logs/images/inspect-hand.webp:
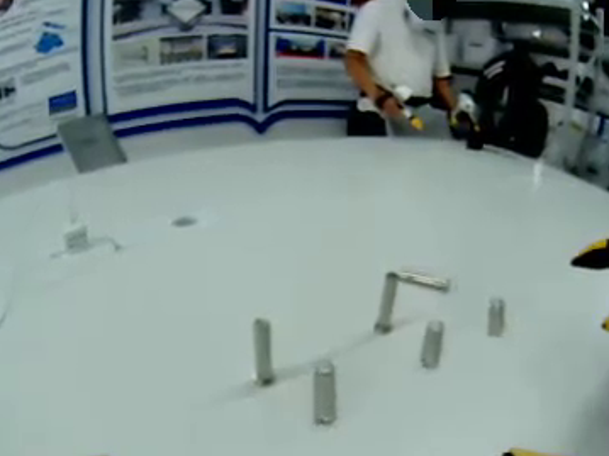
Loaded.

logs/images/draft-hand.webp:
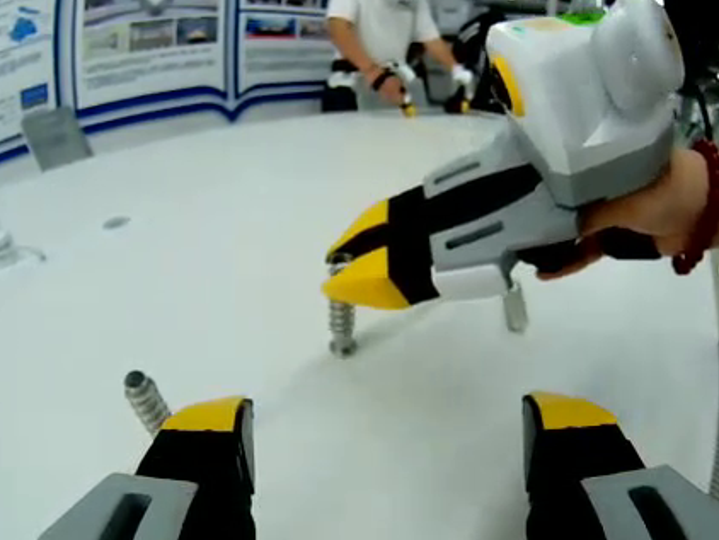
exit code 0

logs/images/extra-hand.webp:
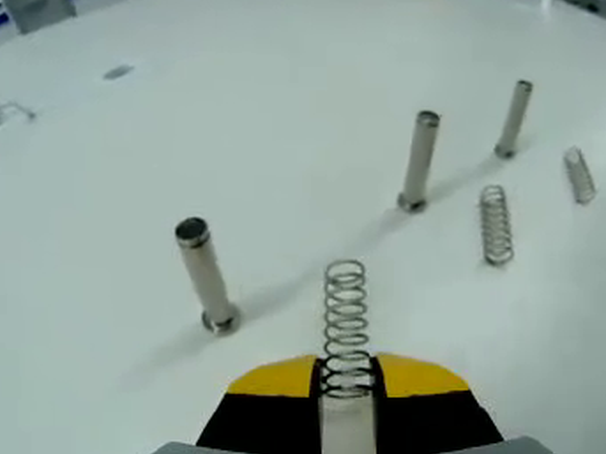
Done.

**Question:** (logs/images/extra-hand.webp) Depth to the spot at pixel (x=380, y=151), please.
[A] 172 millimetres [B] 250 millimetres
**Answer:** B

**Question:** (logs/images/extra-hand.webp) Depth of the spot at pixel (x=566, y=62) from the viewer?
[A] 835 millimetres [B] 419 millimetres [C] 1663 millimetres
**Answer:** B

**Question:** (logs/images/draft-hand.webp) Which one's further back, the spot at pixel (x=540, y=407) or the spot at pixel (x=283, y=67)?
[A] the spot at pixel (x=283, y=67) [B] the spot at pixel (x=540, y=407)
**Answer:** A

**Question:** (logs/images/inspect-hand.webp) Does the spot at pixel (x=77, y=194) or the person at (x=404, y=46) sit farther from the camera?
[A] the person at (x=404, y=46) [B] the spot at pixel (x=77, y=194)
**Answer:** A

